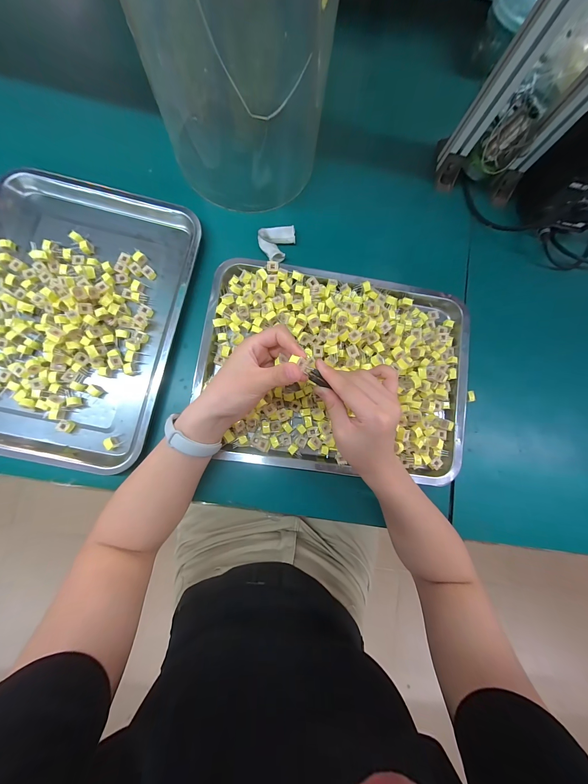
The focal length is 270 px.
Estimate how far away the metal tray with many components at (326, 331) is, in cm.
38.1
